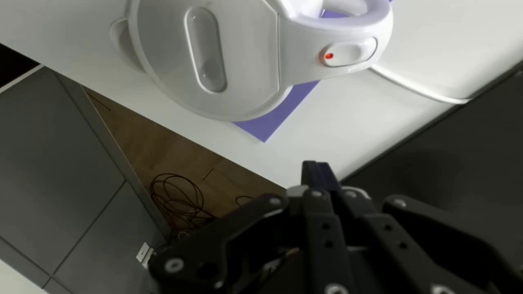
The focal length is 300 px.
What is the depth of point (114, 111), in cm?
160.6
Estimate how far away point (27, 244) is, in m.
1.272
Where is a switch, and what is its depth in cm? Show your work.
Position in the image: (351, 52)
Endpoints: (346, 41), (350, 64)
Size in pixels = sqrt((350 - 346)^2 + (64 - 41)^2) = 23 px
True size ≈ 1.6 cm
Depth = focal length * true size / size in pixels = 300 * 1.6 / 23 = 20.9 cm
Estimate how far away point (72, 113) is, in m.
1.453
